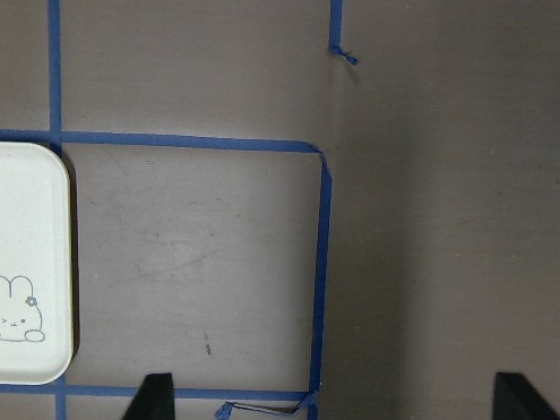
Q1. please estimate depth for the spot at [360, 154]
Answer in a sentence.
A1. I'd say 46.8 cm.

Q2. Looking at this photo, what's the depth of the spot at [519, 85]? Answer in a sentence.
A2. The camera is 45.6 cm from the spot at [519, 85].

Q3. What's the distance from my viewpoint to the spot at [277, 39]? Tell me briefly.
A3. About 45.0 cm.

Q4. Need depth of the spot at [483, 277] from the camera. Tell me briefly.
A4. About 48.9 cm from the camera.

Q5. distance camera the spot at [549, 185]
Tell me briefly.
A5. Roughly 47.2 cm.

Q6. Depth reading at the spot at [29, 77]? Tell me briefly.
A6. Estimated at 45.7 cm.

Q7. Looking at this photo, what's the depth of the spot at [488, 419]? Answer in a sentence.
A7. It's roughly 51.5 cm from the lens.

